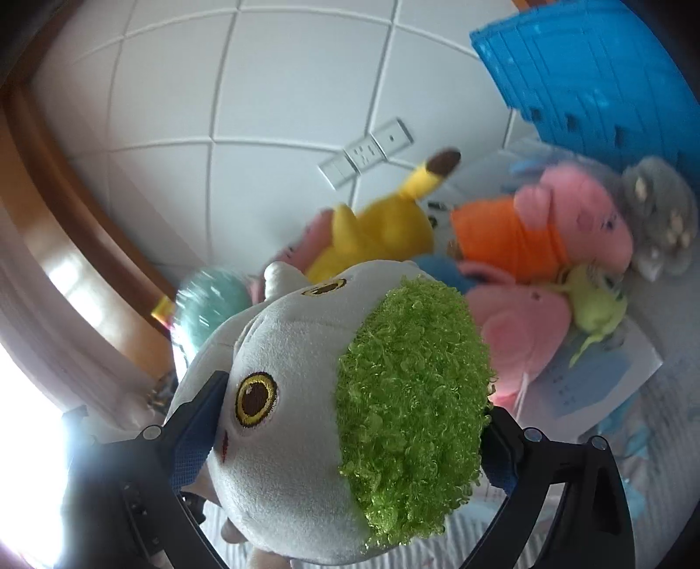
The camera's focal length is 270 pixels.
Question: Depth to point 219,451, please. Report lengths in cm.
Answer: 7.8 cm

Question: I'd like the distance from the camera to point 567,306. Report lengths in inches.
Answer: 6.6 in

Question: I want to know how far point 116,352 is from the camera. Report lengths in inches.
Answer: 39.2 in

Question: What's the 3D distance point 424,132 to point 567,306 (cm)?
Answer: 65.2 cm

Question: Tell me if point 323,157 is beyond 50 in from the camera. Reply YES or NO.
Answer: NO

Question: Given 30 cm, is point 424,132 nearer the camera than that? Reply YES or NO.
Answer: NO

